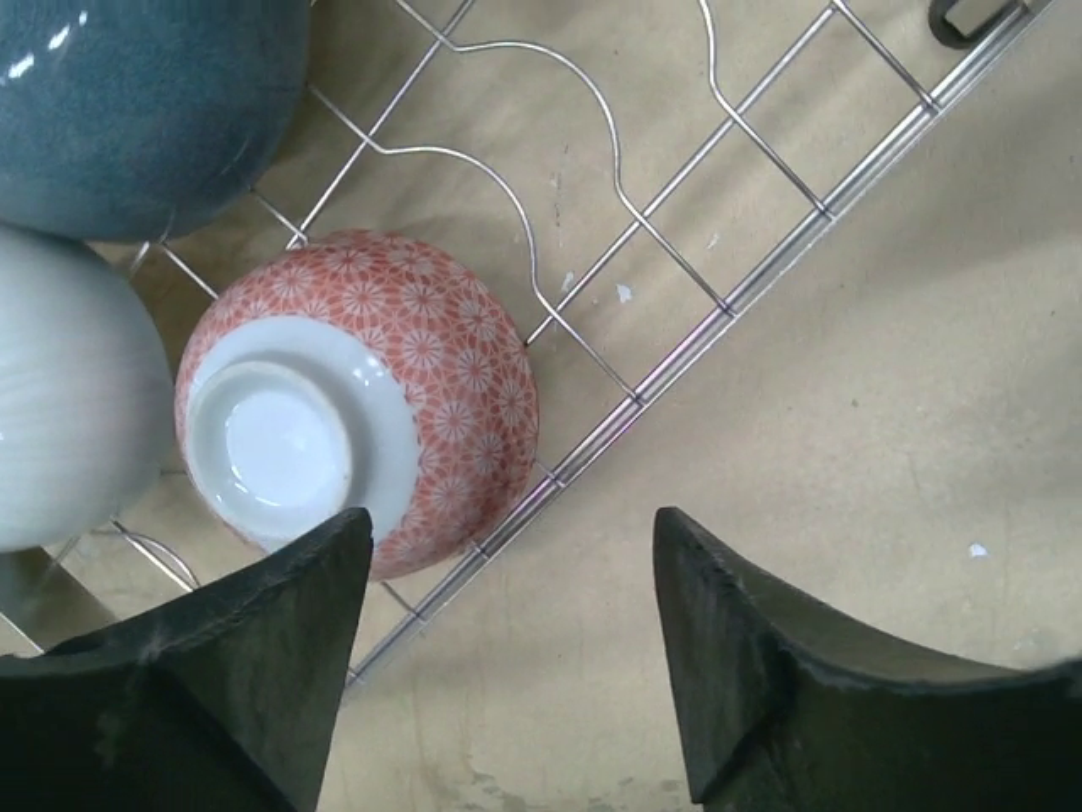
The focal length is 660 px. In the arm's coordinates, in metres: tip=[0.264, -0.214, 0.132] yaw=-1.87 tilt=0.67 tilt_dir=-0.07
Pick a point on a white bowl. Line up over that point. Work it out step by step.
White bowl: at (85, 367)
Going straight down, the gripper lands at: (579, 422)
Offset right in the image ≈ -0.149 m
Offset up in the image ≈ 0.027 m
Image right, in the arm's axes = (cos(yaw), sin(yaw)) = (cos(-1.87), sin(-1.87)) = (-0.295, -0.956)
Image up, in the arm's axes = (-sin(yaw), cos(yaw)) = (0.956, -0.295)
Move = offset right · image right + offset up · image up = -0.149 · (-0.295, -0.956) + 0.027 · (0.956, -0.295) = (0.070, 0.134) m
Goal = tip + move = (0.264, -0.214) + (0.070, 0.134) = (0.334, -0.080) m
Length of the move = √(0.070² + 0.134²) = 0.151 m
Lined up before moving (within 0.02 m)? 0.151 ≥ 0.02, so no
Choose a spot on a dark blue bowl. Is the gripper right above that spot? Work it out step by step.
Dark blue bowl: at (147, 109)
Going straight down, the gripper lands at: (579, 422)
Offset right in the image ≈ -0.101 m
Offset up in the image ≈ 0.097 m
Image right, in the arm's axes = (cos(yaw), sin(yaw)) = (cos(-1.87), sin(-1.87)) = (-0.295, -0.956)
Image up, in the arm's axes = (-sin(yaw), cos(yaw)) = (0.956, -0.295)
Move = offset right · image right + offset up · image up = -0.101 · (-0.295, -0.956) + 0.097 · (0.956, -0.295) = (0.123, 0.068) m
Goal = tip + move = (0.264, -0.214) + (0.123, 0.068) = (0.387, -0.146) m
Length of the move = √(0.123² + 0.068²) = 0.141 m
Lined up (within 0.02 m)? 0.141 ≥ 0.02, so no
